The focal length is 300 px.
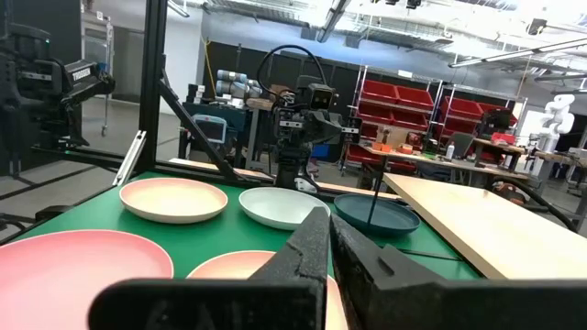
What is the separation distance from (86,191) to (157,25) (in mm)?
2305

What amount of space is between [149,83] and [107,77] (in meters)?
0.304

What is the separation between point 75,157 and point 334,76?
12.049ft

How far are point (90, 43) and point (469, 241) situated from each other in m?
4.536

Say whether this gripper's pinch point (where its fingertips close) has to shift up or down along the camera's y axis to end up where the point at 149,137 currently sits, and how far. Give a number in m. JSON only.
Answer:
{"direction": "up", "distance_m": 0.085}

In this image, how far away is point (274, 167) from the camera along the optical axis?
72.25 inches

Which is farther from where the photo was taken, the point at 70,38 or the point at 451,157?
the point at 451,157

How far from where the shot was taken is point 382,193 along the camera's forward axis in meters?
0.872

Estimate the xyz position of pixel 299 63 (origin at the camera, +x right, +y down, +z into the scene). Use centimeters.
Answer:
(6.2, -130.8, 378.7)

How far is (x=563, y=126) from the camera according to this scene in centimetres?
263.1

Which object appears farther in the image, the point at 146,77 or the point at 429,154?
the point at 429,154

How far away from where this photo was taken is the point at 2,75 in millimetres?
593

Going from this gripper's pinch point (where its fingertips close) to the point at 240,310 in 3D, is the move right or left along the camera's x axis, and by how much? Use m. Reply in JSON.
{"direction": "left", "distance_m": 0.017}

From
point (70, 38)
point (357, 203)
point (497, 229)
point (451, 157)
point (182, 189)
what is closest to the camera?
point (497, 229)

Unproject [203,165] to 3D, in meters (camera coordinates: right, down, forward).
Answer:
(-0.246, -0.002, 0.799)

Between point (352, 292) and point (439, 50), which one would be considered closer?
point (352, 292)

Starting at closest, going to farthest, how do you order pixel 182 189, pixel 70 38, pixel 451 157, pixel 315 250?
pixel 315 250
pixel 182 189
pixel 70 38
pixel 451 157

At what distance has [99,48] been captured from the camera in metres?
3.736

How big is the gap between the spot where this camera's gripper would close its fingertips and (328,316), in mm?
275

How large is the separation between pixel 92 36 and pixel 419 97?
422.5 cm

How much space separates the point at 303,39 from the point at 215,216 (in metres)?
4.698

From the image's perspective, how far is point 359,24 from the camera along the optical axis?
4446mm

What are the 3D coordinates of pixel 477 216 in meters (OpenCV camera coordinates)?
(0.220, 0.061, 0.354)

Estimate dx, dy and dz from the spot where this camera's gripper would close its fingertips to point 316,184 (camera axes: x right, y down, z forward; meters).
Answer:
(0.047, 0.030, 0.665)

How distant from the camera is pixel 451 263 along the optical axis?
0.537 m

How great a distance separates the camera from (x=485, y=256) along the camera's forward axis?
0.245 metres

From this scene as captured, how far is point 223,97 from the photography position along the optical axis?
2.556m
